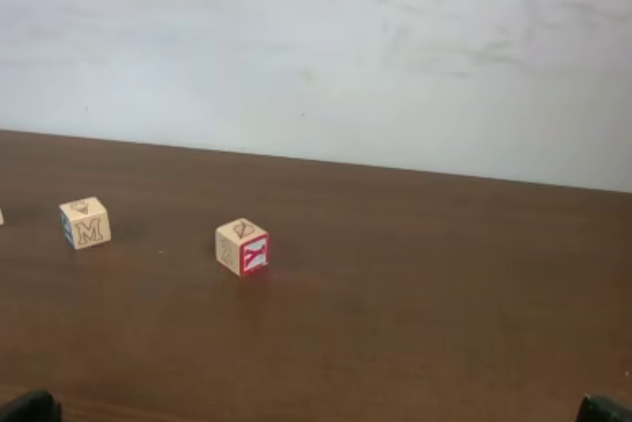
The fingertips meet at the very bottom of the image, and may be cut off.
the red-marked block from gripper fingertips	32 cm.
